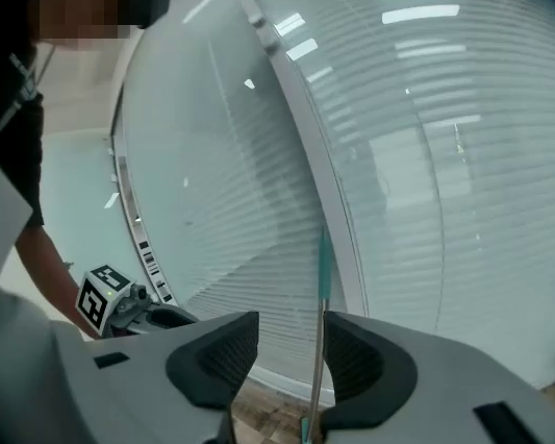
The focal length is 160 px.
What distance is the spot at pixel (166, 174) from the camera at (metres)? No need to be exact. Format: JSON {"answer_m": 0.52}
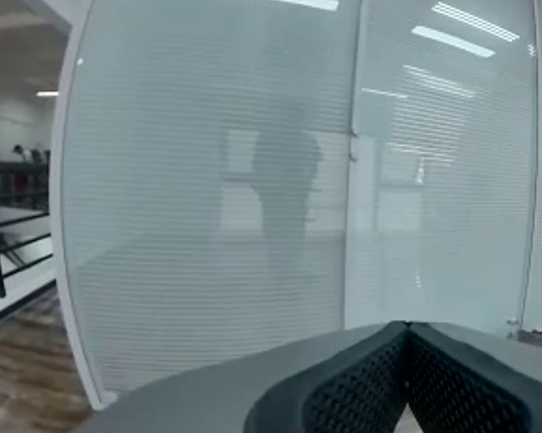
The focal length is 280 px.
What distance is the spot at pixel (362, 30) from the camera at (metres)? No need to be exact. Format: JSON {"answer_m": 0.95}
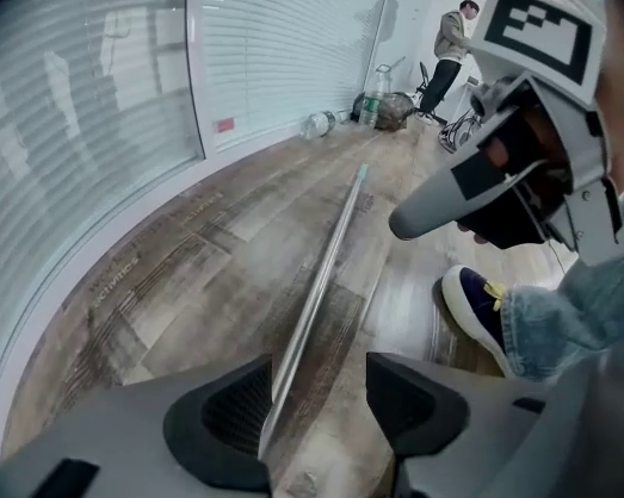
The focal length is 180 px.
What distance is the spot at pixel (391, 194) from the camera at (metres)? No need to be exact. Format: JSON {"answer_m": 0.40}
